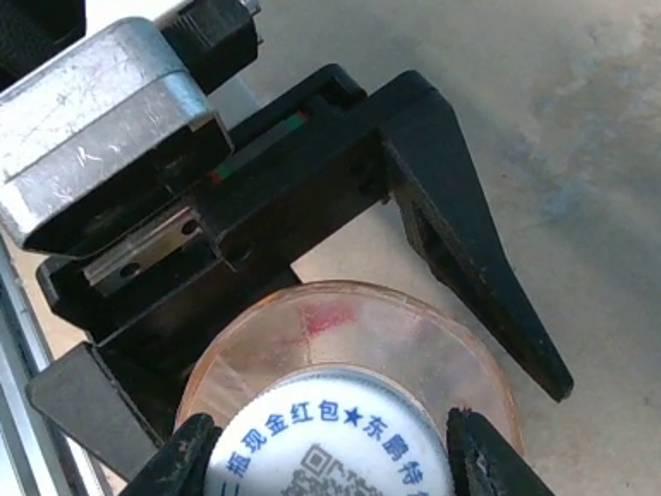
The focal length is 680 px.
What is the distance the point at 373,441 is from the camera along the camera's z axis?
0.08m

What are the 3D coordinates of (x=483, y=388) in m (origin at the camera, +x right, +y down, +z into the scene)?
(0.028, 0.026, 0.126)

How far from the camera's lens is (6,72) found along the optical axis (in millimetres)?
211

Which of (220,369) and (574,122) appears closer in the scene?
(220,369)

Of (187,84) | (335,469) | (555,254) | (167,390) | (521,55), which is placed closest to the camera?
(335,469)

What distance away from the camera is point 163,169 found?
0.13 meters

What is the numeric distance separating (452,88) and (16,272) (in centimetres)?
28.3

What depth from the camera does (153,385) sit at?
179 mm

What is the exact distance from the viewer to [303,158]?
0.17m

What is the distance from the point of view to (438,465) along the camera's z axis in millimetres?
80

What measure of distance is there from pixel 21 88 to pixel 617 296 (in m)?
0.25

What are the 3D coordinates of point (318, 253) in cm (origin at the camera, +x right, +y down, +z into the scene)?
(-0.6, 0.2, 34.3)

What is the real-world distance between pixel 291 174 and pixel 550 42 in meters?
0.23

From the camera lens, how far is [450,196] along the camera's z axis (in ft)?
0.53

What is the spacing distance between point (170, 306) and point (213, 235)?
0.084 feet

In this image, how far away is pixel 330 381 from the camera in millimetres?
82

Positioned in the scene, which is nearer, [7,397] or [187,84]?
[187,84]

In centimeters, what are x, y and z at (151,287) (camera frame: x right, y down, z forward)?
(-4.7, 1.0, 17.8)

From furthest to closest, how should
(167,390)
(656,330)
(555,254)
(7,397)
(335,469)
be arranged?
(7,397), (555,254), (656,330), (167,390), (335,469)

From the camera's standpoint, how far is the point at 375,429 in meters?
0.08

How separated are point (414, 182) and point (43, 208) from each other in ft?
0.29

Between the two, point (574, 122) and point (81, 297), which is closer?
point (81, 297)
